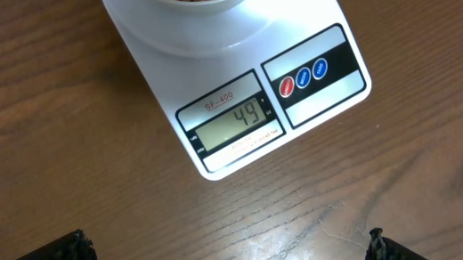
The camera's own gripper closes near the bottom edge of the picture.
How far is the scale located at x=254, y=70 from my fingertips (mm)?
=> 151 millimetres
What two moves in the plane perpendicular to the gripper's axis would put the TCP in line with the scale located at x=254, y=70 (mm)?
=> 17 millimetres right / 32 millimetres up
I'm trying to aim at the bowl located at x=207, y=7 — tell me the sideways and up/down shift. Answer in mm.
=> 15 millimetres left / 74 millimetres up
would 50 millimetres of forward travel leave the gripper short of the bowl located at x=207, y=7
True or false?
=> True
